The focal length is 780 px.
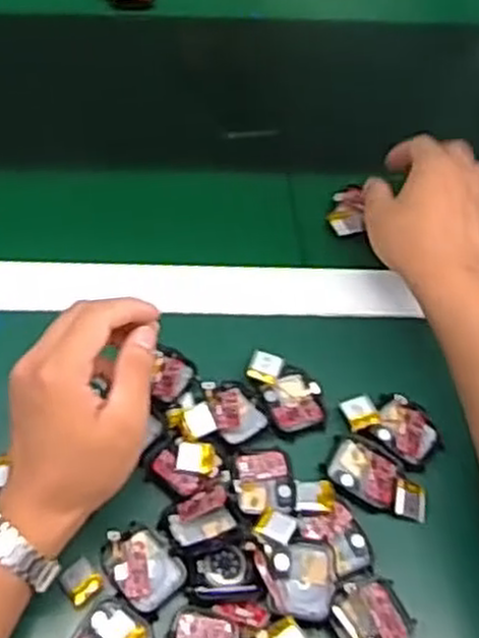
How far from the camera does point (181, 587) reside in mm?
460

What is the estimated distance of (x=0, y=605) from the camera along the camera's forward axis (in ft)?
1.29

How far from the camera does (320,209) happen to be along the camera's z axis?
0.62 metres

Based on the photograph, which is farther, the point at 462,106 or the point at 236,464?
the point at 462,106

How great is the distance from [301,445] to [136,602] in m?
0.14

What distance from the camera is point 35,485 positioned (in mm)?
398

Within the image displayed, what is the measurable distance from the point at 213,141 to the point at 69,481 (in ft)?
2.26

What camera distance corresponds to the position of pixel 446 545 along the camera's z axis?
493 mm

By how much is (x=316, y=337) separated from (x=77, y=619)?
23.8cm

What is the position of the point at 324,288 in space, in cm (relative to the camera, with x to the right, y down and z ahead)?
(6.0, -2.3, 57.1)

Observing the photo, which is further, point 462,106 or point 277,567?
point 462,106

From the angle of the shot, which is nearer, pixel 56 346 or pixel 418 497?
pixel 56 346

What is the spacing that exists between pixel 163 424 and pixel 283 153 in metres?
0.62

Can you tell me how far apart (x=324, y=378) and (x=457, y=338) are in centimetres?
9.7

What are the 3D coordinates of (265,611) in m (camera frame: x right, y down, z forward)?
(0.013, 0.161, 0.461)

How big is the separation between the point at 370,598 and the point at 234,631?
79mm

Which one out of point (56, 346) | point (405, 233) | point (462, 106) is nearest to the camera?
point (56, 346)

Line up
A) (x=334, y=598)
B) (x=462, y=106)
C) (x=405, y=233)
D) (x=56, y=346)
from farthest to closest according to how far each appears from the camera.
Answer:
(x=462, y=106) → (x=405, y=233) → (x=334, y=598) → (x=56, y=346)

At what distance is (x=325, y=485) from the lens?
1.618 feet

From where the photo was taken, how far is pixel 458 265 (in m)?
0.50

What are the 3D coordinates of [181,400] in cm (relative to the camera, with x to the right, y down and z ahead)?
(-3.8, 5.1, 51.1)

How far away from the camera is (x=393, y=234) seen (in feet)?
1.73

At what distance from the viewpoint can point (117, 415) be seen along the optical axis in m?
0.41
